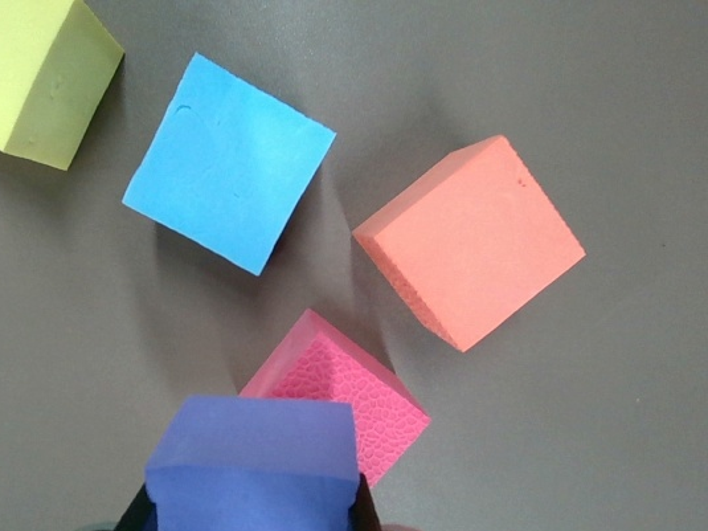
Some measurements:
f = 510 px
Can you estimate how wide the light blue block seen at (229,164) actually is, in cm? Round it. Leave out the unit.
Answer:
6
